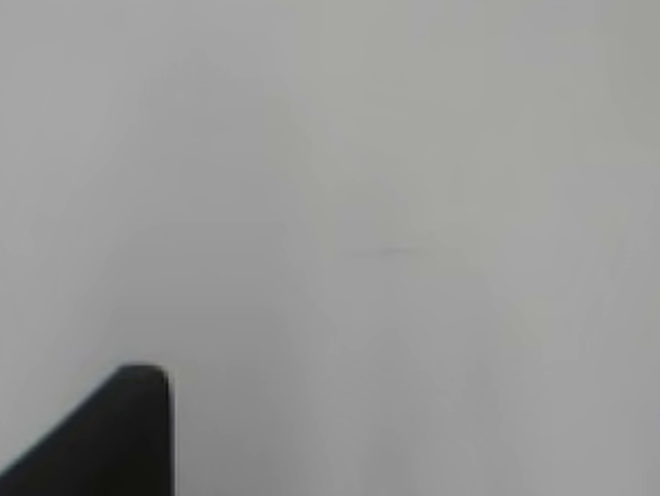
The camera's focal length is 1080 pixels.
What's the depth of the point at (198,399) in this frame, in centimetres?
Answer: 37.5 cm
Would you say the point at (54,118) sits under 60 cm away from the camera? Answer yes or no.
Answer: yes
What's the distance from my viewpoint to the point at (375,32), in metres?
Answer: 0.464 m
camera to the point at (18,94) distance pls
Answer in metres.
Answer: 0.457 m
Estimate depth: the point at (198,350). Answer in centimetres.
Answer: 38.5 cm
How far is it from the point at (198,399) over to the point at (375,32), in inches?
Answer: 7.1 in
